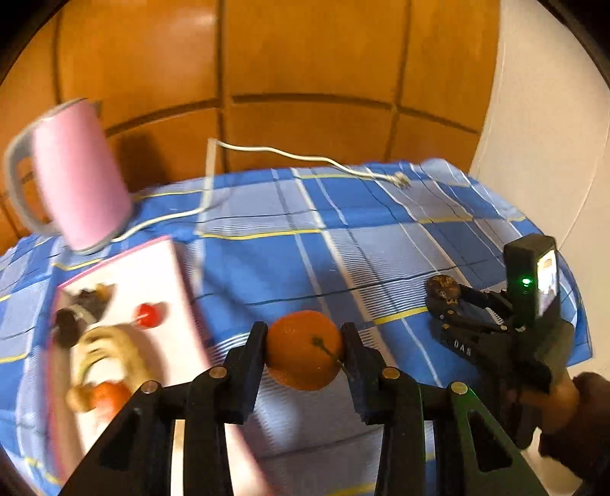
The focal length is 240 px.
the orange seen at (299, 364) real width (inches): 1.4
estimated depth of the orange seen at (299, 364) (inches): 3.7
